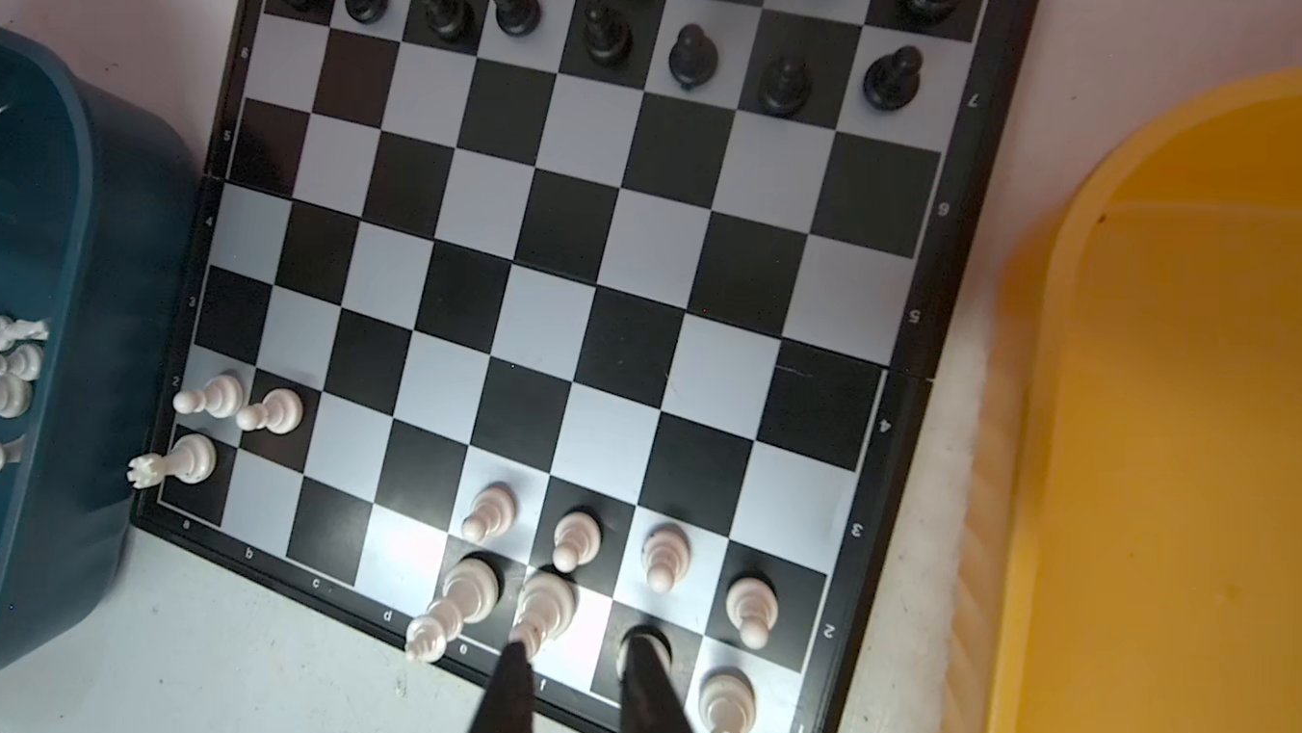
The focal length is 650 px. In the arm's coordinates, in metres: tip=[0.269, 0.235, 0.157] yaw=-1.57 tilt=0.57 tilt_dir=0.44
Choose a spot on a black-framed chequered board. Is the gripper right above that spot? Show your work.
Black-framed chequered board: at (574, 281)
Going straight down, the gripper lands at: (660, 480)
Offset right in the picture ~ -0.029 m
Offset up in the picture ~ 0.064 m
Picture right, in the arm's axes = (cos(yaw), sin(yaw)) = (cos(-1.57), sin(-1.57)) = (0.001, -1.000)
Picture up, in the arm's axes = (-sin(yaw), cos(yaw)) = (1.000, 0.001)
Move = offset right * picture right + offset up * picture up = -0.029 * (0.001, -1.000) + 0.064 * (1.000, 0.001) = (0.064, 0.029) m
New position = tip + move = (0.269, 0.235) + (0.064, 0.029) = (0.333, 0.264) m
Length of the move = sqrt(0.064**2 + 0.029**2) = 0.070 m
Lined up (within 0.02 m)? 0.070 >= 0.02, so no
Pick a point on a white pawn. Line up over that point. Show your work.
White pawn: at (471, 583)
Going straight down, the gripper lands at: (660, 480)
Offset right in the picture ~ -0.065 m
Offset up in the picture ~ -0.034 m
Picture right, in the arm's axes = (cos(yaw), sin(yaw)) = (cos(-1.57), sin(-1.57)) = (0.001, -1.000)
Picture up, in the arm's axes = (-sin(yaw), cos(yaw)) = (1.000, 0.001)
Move = offset right * picture right + offset up * picture up = -0.065 * (0.001, -1.000) + (-0.034) * (1.000, 0.001) = (-0.034, 0.065) m
New position = tip + move = (0.269, 0.235) + (-0.034, 0.065) = (0.235, 0.300) m
Length of the move = sqrt((-0.034)**2 + 0.065**2) = 0.073 m
Lined up before moving (within 0.02 m)? 0.073 >= 0.02, so no
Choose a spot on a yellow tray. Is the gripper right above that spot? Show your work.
Yellow tray: at (1241, 627)
Going straight down, the gripper lands at: (660, 480)
Offset right in the picture ~ 0.168 m
Offset up in the picture ~ -0.035 m
Picture right, in the arm's axes = (cos(yaw), sin(yaw)) = (cos(-1.57), sin(-1.57)) = (0.001, -1.000)
Picture up, in the arm's axes = (-sin(yaw), cos(yaw)) = (1.000, 0.001)
Move = offset right * picture right + offset up * picture up = 0.168 * (0.001, -1.000) + (-0.035) * (1.000, 0.001) = (-0.035, -0.168) m
New position = tip + move = (0.269, 0.235) + (-0.035, -0.168) = (0.234, 0.067) m
Length of the move = sqrt((-0.035)**2 + (-0.168)**2) = 0.172 m
Lined up (within 0.02 m)? 0.172 >= 0.02, so no
